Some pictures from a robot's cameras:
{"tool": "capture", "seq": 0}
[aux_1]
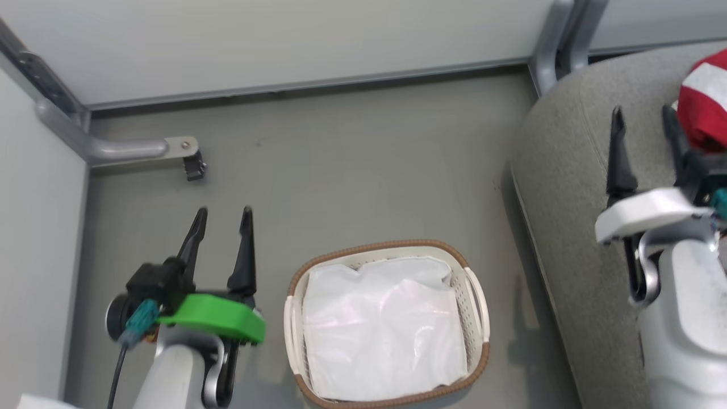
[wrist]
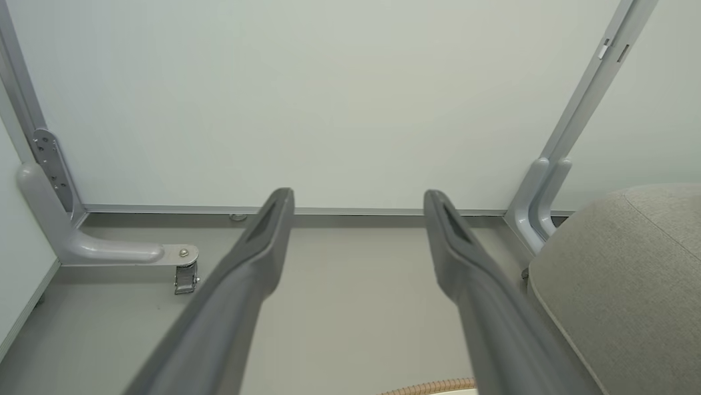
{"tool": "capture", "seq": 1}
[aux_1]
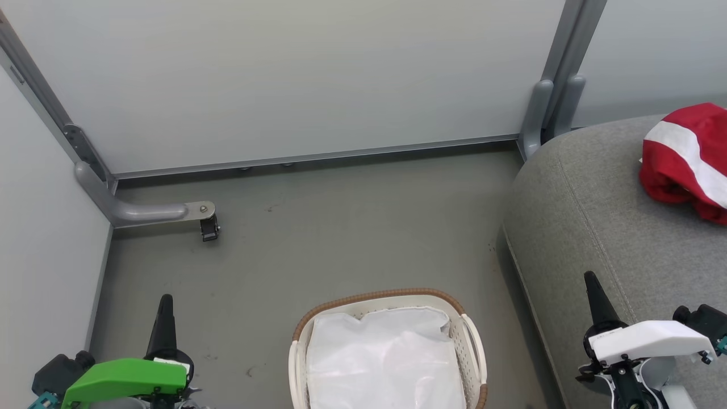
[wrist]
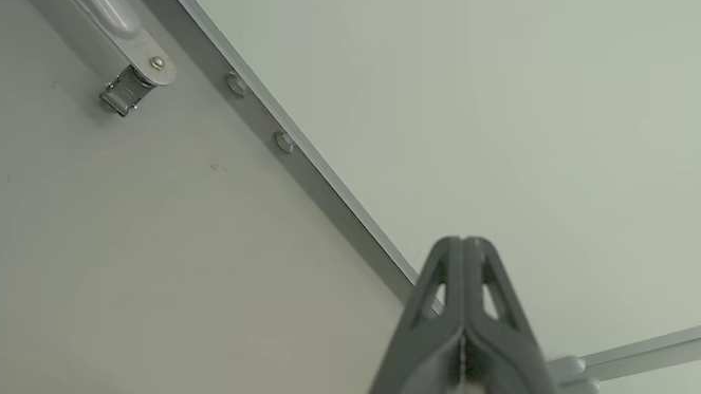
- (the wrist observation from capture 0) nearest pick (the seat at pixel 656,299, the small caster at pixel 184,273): seat
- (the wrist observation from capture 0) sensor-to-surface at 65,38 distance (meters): 0.433
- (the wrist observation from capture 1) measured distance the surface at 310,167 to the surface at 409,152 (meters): 0.151
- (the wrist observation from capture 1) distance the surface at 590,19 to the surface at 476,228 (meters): 0.316
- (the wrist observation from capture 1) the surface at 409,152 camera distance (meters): 0.722
